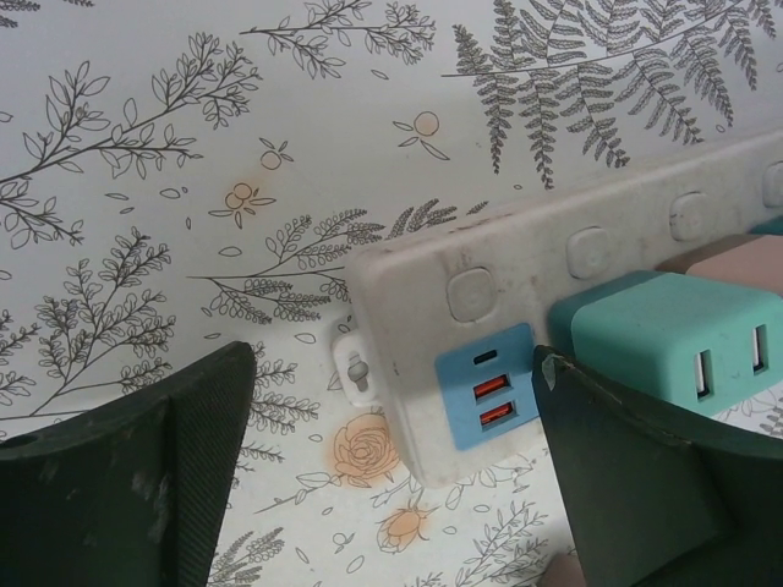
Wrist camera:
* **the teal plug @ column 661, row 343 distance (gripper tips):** 3 inches.
